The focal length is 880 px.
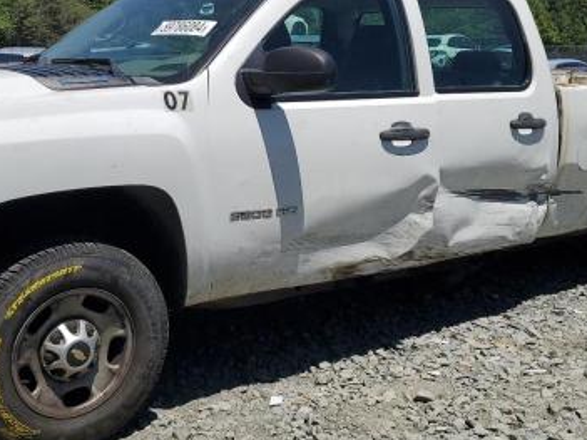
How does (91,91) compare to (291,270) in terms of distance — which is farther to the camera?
(291,270)

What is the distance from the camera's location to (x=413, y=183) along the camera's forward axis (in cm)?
435

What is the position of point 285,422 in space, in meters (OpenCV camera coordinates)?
(-0.04, 0.88, 3.87)

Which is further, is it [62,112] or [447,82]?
[447,82]

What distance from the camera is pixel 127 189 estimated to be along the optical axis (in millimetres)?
3491

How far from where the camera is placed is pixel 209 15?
13.2 ft

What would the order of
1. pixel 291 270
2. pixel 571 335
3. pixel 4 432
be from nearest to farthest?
pixel 4 432 < pixel 291 270 < pixel 571 335

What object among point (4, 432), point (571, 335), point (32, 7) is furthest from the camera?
point (32, 7)

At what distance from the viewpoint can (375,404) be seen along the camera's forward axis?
4077mm

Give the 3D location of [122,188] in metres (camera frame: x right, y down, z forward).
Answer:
(-0.68, -0.13, 3.47)

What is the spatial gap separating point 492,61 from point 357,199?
54.4 inches

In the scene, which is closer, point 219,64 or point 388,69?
point 219,64

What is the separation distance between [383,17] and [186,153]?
1.45 meters

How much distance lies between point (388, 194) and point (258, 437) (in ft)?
4.30

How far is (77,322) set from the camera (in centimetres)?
341

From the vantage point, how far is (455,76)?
467cm

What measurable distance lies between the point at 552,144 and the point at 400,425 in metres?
2.05

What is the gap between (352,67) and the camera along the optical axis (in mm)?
4271

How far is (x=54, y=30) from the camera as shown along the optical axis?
222 ft

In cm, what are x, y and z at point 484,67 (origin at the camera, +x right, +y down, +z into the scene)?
(104, -83, 486)

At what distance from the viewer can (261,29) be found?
152 inches

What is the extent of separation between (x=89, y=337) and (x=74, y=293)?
189 mm

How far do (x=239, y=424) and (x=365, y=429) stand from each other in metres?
0.54
